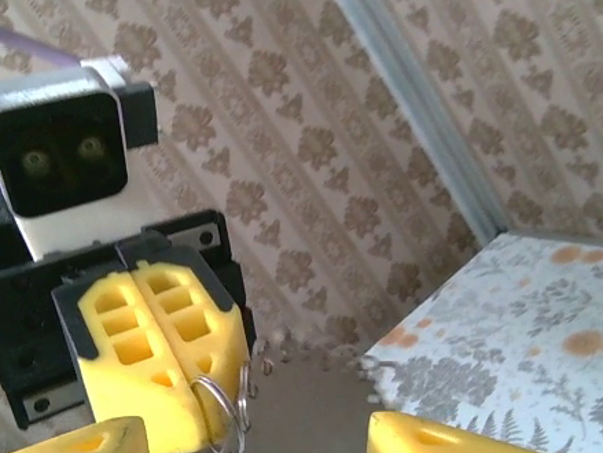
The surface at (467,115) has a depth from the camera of 0.85 m.
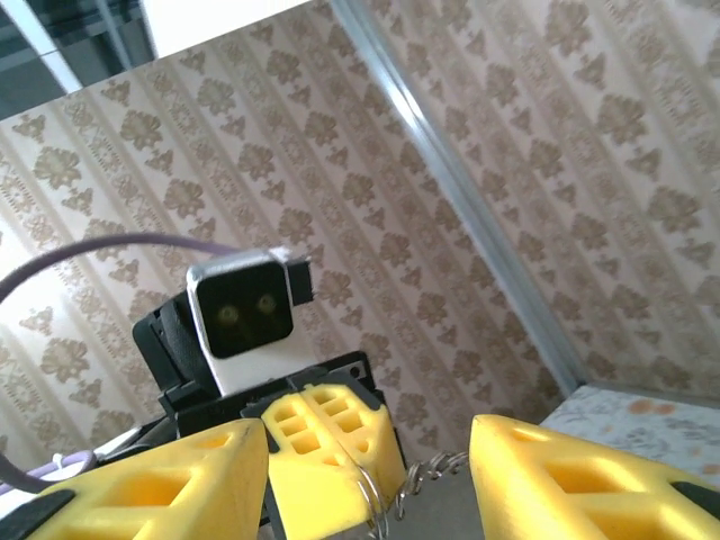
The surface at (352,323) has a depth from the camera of 0.81 m.
